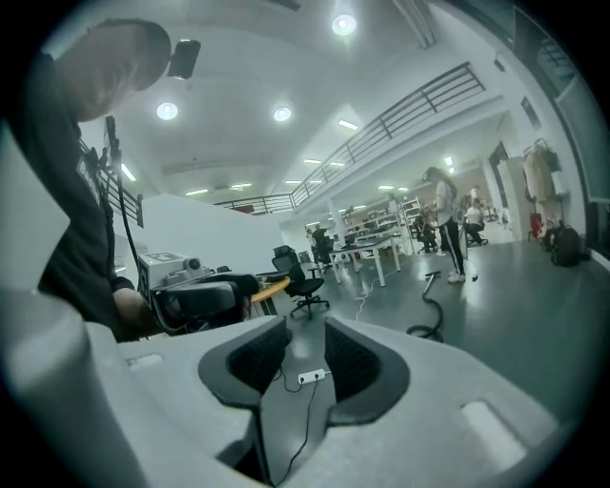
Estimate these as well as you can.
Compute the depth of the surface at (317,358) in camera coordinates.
116 cm.
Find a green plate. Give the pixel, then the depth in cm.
Can't see any green plate.
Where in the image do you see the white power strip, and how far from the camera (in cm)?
(312,376), 93 cm
